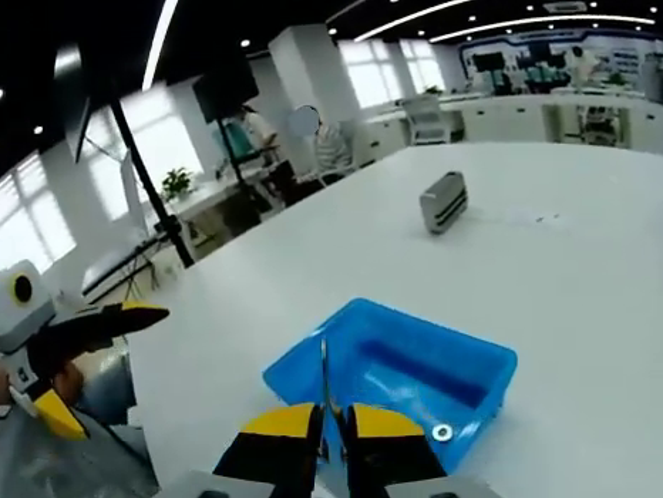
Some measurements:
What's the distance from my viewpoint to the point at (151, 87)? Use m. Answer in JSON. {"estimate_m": 3.3}
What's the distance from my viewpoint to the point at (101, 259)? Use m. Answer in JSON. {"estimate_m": 0.8}
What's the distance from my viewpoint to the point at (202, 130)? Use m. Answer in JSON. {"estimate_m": 3.9}
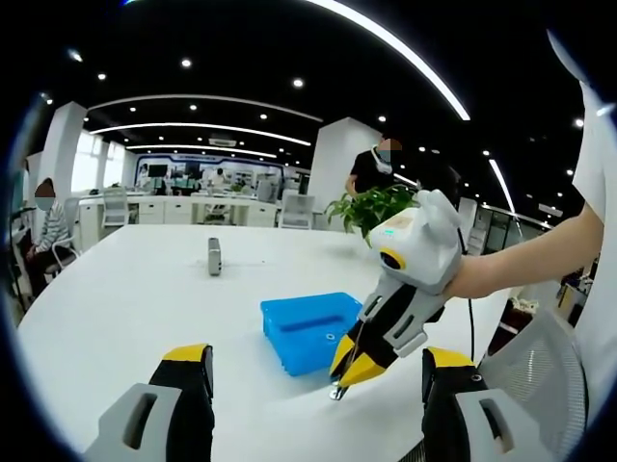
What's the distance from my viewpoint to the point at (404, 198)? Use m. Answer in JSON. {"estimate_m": 0.7}
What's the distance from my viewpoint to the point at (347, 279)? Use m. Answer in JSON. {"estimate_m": 0.6}
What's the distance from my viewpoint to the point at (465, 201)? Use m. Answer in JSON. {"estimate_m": 4.3}
